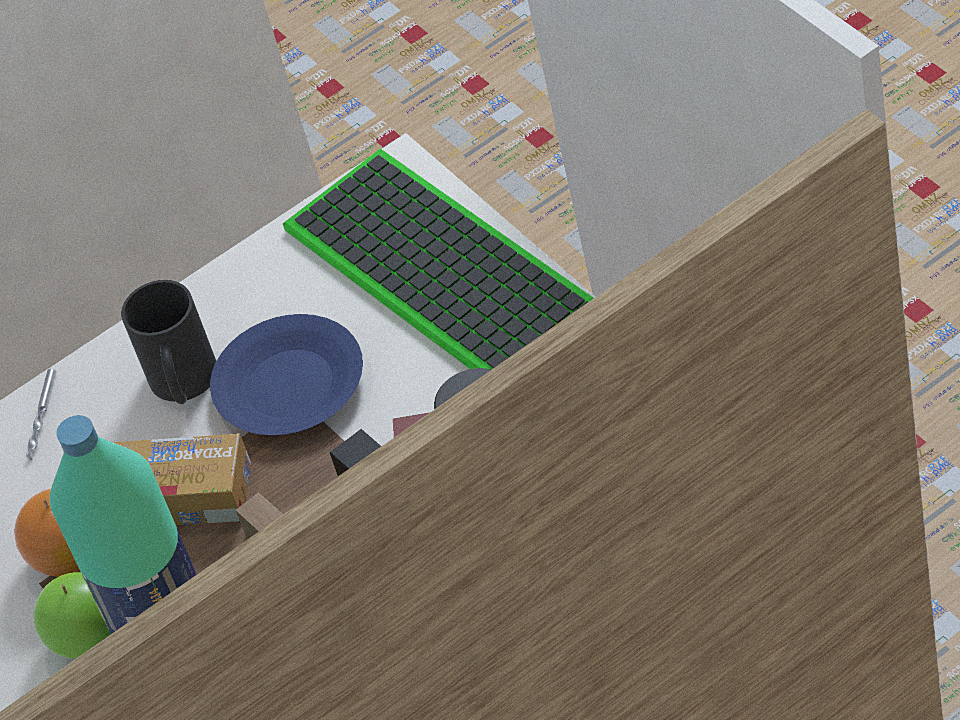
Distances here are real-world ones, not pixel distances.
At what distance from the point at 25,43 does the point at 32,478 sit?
484mm

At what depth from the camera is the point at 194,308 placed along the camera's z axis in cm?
264.8

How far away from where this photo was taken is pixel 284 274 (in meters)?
2.780

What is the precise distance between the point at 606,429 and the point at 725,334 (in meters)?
0.112

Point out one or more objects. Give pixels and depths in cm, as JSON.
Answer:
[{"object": "bottle", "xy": [116, 524], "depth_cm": 230.7}]

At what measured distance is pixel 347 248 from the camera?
276.4cm

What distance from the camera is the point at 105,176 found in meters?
3.057

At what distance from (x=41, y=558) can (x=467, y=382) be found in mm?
421

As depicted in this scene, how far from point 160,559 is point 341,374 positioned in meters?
0.367

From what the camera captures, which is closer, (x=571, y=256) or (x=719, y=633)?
(x=719, y=633)

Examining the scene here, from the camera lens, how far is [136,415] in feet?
8.845

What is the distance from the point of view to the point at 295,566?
74.56 inches

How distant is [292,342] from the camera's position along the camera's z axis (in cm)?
270.9

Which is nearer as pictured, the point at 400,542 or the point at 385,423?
the point at 400,542

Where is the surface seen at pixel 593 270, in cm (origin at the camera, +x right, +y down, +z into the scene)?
(12.7, -10.0, 318.9)

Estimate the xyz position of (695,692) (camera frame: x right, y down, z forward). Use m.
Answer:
(0.174, 0.268, 2.306)

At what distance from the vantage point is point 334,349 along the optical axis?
2.690m

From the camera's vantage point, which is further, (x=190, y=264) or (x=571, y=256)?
(x=571, y=256)
